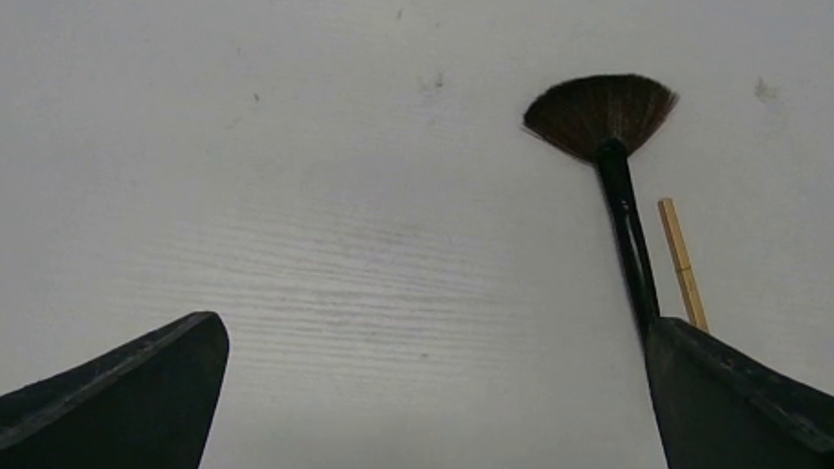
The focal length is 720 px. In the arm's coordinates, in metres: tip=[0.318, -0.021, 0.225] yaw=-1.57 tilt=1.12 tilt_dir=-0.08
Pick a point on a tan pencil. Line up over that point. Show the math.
Tan pencil: pixel (666, 207)
Going straight down, the gripper lands at: (375, 378)
Error right in the image ≈ 0.152 m
Error up in the image ≈ 0.093 m
Image right, in the arm's axes = (cos(yaw), sin(yaw)) = (cos(-1.57), sin(-1.57)) = (0.001, -1.000)
Image up, in the arm's axes = (-sin(yaw), cos(yaw)) = (1.000, 0.001)
Move = error right * image right + error up * image up = 0.152 * (0.001, -1.000) + 0.093 * (1.000, 0.001) = (0.093, -0.152) m
Goal = tip + move = (0.318, -0.021) + (0.093, -0.152) = (0.411, -0.173) m
Distance to move = sqrt(0.093^2 + (-0.152)^2) = 0.178 m
Lined up already (within 0.02 m)? 0.178 >= 0.02, so no
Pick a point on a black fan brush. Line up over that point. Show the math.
Black fan brush: pixel (598, 118)
Going straight down, the gripper lands at: (375, 378)
Error right in the image ≈ 0.113 m
Error up in the image ≈ 0.139 m
Image right, in the arm's axes = (cos(yaw), sin(yaw)) = (cos(-1.57), sin(-1.57)) = (0.001, -1.000)
Image up, in the arm's axes = (-sin(yaw), cos(yaw)) = (1.000, 0.001)
Move = error right * image right + error up * image up = 0.113 * (0.001, -1.000) + 0.139 * (1.000, 0.001) = (0.139, -0.113) m
Goal = tip + move = (0.318, -0.021) + (0.139, -0.113) = (0.457, -0.134) m
Distance to move = sqrt(0.139^2 + (-0.113)^2) = 0.179 m
Lined up already (within 0.02 m)? 0.179 >= 0.02, so no
